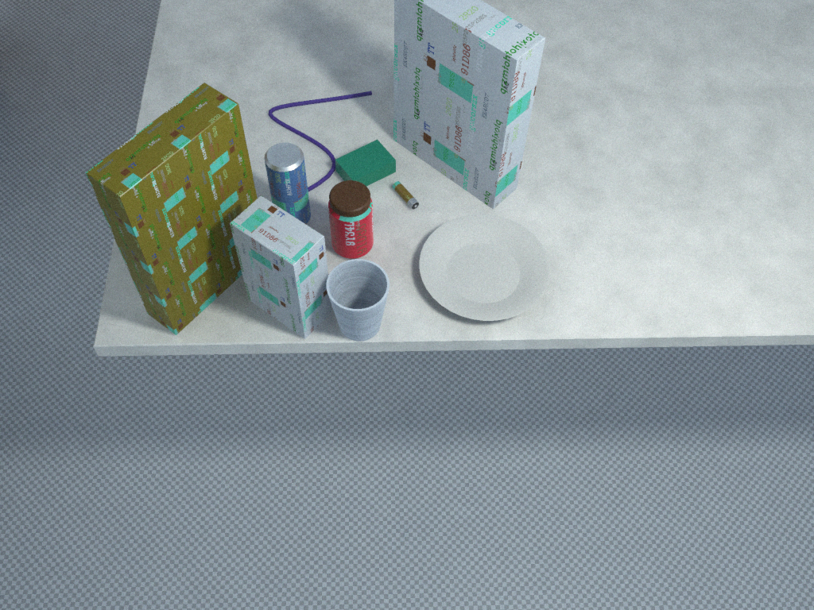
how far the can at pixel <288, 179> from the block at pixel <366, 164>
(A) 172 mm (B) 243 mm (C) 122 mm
A
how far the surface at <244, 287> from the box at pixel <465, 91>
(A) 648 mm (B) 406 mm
B
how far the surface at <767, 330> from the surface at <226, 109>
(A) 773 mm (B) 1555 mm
A
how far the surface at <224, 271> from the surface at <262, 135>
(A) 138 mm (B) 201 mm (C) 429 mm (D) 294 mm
D
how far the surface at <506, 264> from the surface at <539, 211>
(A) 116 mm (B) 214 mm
A
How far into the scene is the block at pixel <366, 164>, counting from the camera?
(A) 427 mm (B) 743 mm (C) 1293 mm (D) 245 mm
C
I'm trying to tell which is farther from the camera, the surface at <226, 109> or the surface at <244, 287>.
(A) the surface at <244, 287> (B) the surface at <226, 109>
A
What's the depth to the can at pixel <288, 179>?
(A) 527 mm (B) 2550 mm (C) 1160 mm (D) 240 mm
C
